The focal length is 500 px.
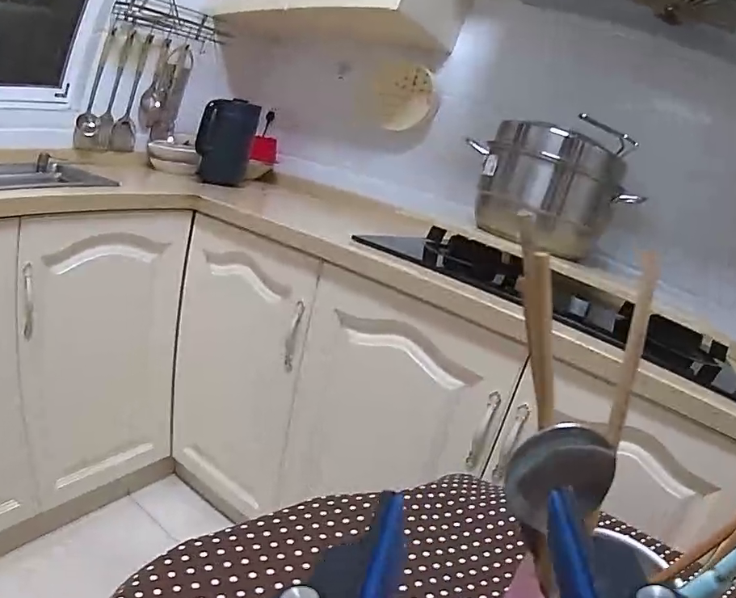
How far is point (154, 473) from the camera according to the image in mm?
1236

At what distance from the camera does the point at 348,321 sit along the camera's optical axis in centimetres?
88.0

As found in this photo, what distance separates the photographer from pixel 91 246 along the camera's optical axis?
2.967 ft

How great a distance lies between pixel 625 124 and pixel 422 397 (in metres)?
0.875

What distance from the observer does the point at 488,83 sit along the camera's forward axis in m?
1.288

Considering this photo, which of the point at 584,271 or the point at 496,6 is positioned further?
the point at 496,6

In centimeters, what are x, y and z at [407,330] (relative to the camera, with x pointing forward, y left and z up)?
(81.5, -6.5, -5.1)

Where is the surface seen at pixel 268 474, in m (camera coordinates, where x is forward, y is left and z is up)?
(1.057, 0.234, -0.382)

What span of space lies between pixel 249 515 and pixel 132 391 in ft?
1.370

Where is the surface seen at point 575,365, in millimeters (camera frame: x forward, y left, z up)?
(661, -295, -91)

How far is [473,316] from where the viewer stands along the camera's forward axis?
2.446ft

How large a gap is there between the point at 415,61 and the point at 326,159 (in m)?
0.430

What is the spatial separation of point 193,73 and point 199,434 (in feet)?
3.800

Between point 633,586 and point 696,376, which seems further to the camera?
point 696,376

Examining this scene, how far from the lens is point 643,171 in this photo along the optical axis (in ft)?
3.535

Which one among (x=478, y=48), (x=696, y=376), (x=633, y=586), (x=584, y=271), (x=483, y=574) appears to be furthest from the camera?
(x=478, y=48)

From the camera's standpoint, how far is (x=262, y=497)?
108.6cm

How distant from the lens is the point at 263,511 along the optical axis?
109.1 cm

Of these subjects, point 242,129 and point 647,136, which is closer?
point 647,136

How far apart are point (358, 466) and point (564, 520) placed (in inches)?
33.66

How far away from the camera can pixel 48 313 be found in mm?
854

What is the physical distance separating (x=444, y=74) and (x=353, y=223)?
0.585 meters

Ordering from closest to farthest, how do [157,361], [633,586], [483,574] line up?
[633,586]
[483,574]
[157,361]
